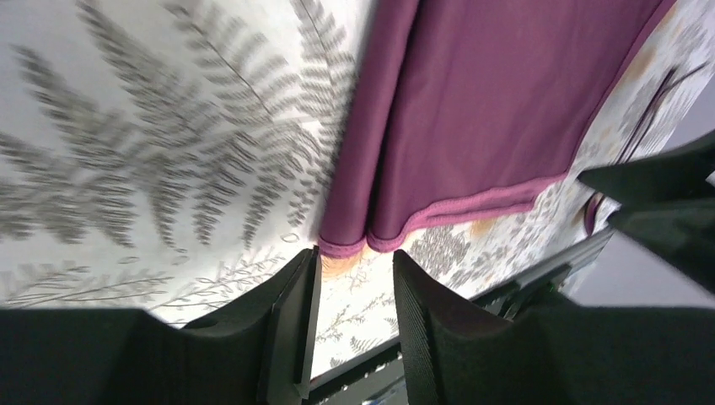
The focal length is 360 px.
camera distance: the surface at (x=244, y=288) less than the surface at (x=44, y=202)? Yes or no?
no
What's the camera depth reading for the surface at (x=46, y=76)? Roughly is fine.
Roughly 0.08 m.
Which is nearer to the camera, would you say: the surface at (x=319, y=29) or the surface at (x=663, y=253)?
The surface at (x=319, y=29) is closer.
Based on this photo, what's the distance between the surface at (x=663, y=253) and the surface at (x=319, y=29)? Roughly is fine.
I get 0.25 m.
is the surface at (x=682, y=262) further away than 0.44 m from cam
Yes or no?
no
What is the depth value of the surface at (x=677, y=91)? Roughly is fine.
That's 0.45 m.
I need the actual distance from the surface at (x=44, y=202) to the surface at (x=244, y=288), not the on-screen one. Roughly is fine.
About 0.08 m.
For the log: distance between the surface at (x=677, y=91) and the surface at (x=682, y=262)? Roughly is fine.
0.34 m
